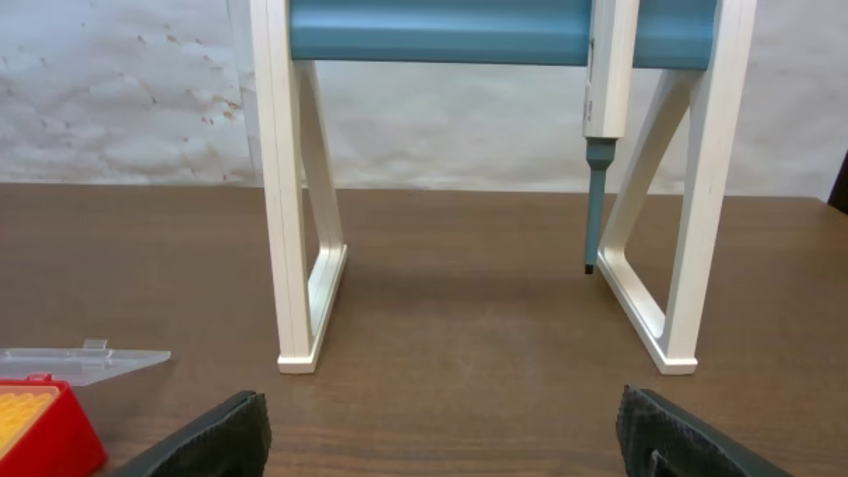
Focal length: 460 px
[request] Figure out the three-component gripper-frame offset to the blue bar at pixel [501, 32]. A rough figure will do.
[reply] 1 inch right, 2 inches up and 9 inches forward
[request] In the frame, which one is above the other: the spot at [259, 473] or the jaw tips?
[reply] the jaw tips
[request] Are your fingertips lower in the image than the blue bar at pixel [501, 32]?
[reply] yes
